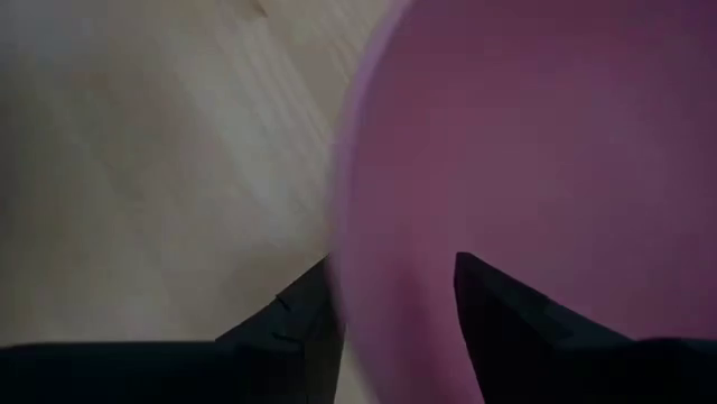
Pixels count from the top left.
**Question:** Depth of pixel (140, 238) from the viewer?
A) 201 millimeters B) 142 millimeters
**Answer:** B)

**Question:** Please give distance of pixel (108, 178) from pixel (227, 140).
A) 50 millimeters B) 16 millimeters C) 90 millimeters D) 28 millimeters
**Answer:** A)

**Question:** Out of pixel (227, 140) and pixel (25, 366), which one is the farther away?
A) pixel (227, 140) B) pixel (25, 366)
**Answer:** A)

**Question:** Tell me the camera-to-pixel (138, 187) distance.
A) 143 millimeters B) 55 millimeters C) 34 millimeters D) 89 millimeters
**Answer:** A)

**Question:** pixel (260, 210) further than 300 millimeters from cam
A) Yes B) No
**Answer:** B)

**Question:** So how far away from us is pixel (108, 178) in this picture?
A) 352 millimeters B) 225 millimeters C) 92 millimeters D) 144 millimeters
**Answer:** D)

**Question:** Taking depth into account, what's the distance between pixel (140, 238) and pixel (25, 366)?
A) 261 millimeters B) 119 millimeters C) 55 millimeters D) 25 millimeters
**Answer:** B)

